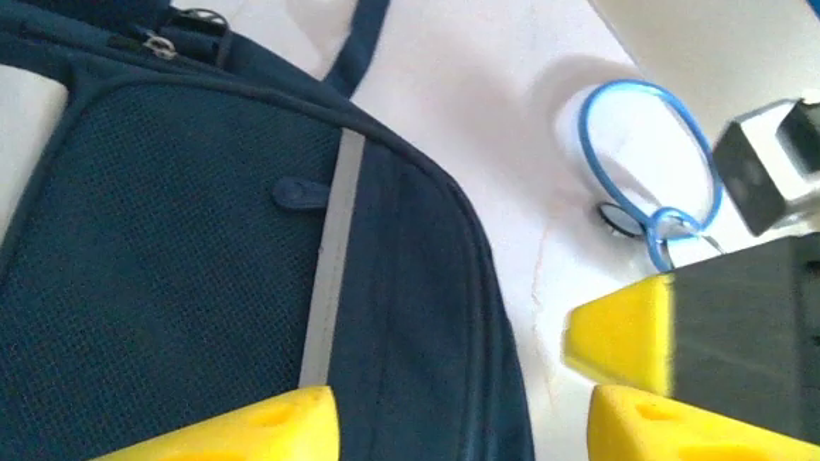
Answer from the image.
The distance separating the backpack at <143, 321> from the fingertips is 6.8 inches.
Horizontally, the strap at <354, 61> is offset from the gripper to the left.
The forward distance from the fingertips along the tool axis to the strap at <354, 61> is 13.1 inches.
